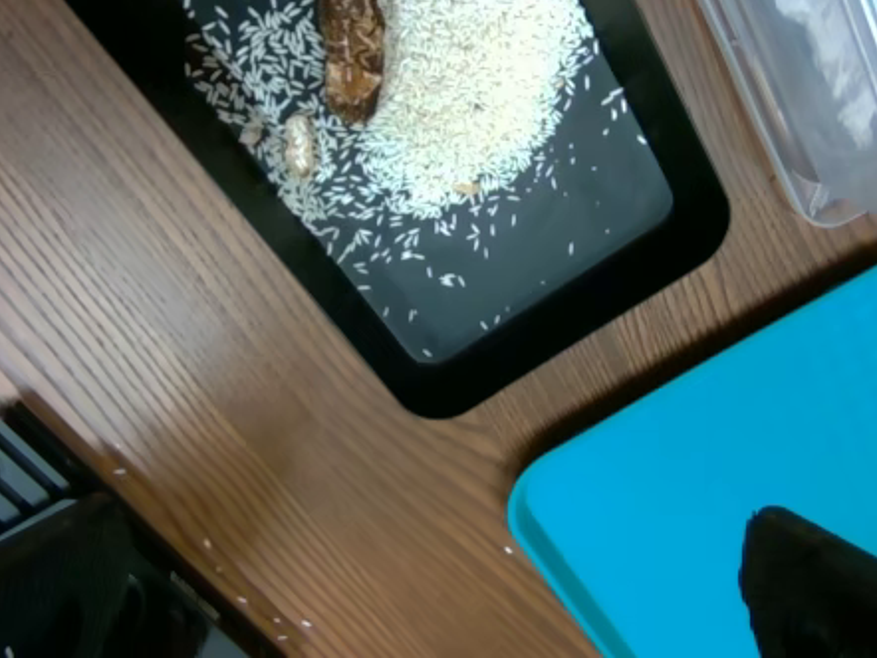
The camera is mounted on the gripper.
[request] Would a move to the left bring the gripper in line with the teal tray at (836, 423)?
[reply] No
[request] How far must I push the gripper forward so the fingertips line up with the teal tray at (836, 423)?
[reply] Around 10.4 inches
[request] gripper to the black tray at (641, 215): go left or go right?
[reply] Right
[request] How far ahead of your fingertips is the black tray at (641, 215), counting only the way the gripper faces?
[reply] Around 10.0 inches
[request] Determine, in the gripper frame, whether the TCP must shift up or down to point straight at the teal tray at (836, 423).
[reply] Down
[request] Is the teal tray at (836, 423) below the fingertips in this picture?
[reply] No
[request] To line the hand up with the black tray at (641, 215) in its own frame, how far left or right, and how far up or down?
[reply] Right 4.2 inches; down 1.4 inches
